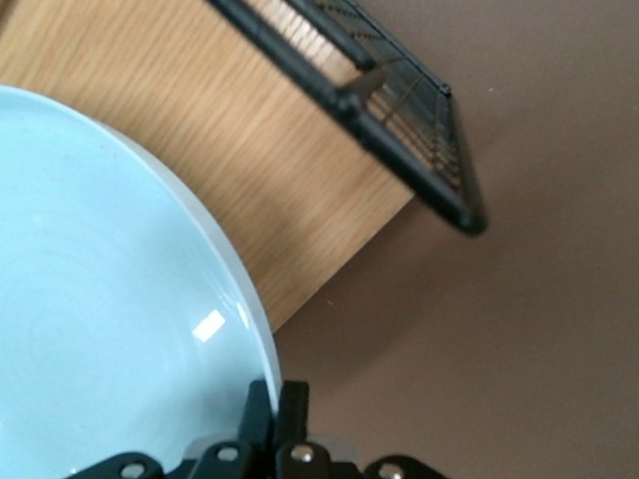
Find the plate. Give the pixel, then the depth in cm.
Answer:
(48, 300), 19.0 cm

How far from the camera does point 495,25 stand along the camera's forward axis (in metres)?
0.296

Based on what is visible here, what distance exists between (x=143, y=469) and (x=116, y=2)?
5.56 inches

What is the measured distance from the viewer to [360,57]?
5.08 inches

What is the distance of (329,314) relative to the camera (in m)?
0.381

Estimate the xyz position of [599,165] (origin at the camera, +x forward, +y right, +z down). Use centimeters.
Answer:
(30.9, 16.1, -4.3)

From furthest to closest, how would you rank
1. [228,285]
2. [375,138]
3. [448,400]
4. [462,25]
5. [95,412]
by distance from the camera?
[448,400], [462,25], [95,412], [228,285], [375,138]

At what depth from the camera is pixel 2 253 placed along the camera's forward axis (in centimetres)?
18.9

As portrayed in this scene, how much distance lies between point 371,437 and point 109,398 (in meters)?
0.259

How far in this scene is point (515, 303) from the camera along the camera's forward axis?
1.138 ft

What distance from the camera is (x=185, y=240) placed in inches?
6.47

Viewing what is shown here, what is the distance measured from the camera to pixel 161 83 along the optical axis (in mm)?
178

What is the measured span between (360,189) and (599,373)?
0.864 ft

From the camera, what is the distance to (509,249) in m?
0.336

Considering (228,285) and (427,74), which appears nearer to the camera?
(228,285)

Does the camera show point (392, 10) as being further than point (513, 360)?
No

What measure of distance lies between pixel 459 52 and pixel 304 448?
0.830 feet

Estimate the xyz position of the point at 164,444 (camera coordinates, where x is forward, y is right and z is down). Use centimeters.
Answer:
(18.5, -5.3, 7.0)
